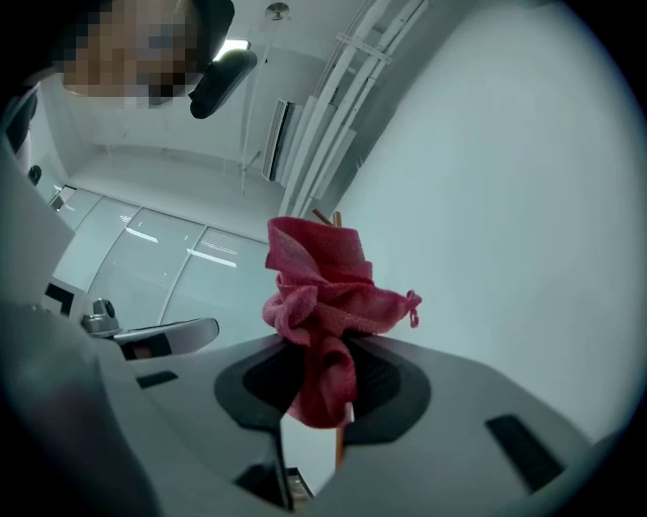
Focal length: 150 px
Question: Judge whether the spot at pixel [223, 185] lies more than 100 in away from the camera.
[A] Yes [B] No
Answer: B

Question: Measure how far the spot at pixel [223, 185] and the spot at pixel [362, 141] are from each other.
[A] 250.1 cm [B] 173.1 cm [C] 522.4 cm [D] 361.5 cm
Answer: B

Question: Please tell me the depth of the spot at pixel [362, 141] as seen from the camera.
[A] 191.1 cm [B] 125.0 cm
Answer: B

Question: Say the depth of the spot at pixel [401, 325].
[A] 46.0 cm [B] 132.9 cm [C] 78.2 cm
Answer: A

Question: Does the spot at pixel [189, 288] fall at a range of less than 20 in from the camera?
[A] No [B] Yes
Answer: A

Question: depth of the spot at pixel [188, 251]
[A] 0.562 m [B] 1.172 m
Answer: B

